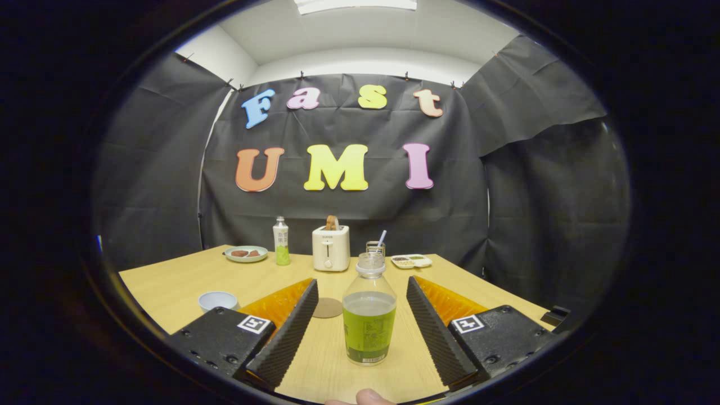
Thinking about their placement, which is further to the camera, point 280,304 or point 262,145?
point 262,145

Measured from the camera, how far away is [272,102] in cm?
93.1

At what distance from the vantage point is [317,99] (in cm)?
94.4

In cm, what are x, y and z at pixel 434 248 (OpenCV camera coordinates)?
(37.9, 26.4, 91.3)

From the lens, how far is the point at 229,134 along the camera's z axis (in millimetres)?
892

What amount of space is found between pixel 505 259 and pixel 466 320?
3.248ft

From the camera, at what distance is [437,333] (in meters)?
0.066

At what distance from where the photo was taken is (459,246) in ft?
2.938

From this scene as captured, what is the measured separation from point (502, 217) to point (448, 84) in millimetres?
1222

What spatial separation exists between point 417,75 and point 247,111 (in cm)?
133.0

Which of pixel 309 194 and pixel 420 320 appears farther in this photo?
pixel 309 194

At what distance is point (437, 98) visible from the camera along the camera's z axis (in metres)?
0.966

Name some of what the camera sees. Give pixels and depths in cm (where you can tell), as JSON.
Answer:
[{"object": "round coaster", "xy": [327, 307], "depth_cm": 34.8}, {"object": "cup", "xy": [218, 300]}, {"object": "bottle", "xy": [369, 315], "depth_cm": 13.7}]

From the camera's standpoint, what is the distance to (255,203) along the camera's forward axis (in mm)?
878

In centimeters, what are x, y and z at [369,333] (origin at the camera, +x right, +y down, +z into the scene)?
(0.5, 14.4, 13.4)

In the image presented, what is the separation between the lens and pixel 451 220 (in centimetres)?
91.3

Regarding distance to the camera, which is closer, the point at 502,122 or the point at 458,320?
the point at 458,320

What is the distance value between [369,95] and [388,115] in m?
0.215
